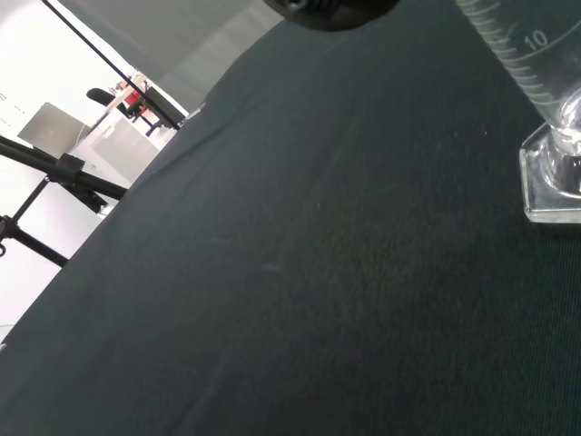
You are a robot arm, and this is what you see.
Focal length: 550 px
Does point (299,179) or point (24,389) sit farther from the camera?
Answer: point (24,389)
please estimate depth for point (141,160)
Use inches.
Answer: 111.5
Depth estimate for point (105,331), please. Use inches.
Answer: 14.6
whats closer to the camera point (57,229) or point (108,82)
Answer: point (57,229)
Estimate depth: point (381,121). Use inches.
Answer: 11.4
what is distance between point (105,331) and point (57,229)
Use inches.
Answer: 88.8
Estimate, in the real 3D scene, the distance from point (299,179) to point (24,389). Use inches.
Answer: 10.5
